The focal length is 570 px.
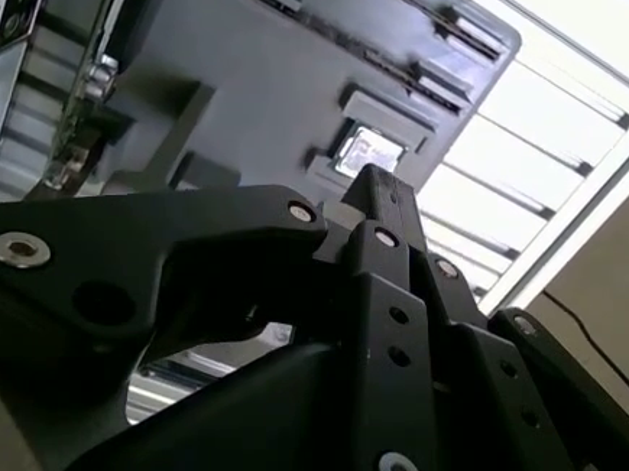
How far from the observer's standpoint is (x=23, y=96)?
0.350 m

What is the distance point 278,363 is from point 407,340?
2.0 centimetres

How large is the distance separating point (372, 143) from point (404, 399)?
27.9 cm

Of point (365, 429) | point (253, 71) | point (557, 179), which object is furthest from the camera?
point (557, 179)

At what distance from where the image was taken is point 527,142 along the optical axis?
35.8 centimetres

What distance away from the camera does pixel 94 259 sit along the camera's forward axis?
0.077m

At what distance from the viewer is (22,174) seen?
1.243ft

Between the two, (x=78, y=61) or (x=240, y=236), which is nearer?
(x=240, y=236)

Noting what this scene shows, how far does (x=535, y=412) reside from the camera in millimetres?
82

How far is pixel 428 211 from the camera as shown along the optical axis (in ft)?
1.266

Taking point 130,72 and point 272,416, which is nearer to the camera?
point 272,416

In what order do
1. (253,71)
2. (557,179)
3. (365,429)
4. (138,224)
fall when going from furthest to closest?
(557,179) > (253,71) > (138,224) > (365,429)

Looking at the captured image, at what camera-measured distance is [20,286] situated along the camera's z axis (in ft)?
0.222

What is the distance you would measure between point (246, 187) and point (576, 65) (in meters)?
0.293

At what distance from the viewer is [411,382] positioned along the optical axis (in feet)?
0.254

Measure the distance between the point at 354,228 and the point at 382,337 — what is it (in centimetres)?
3.9

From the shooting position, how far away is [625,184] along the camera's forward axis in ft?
1.219

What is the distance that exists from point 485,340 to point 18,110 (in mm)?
345

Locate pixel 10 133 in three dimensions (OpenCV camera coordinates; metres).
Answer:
(-0.187, -0.063, 0.363)

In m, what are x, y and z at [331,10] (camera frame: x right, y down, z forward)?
(0.010, -0.123, 0.310)

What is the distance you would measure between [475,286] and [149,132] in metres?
0.252

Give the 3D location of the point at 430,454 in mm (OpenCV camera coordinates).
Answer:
(14, 26, 67)

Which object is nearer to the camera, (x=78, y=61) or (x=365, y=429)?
(x=365, y=429)
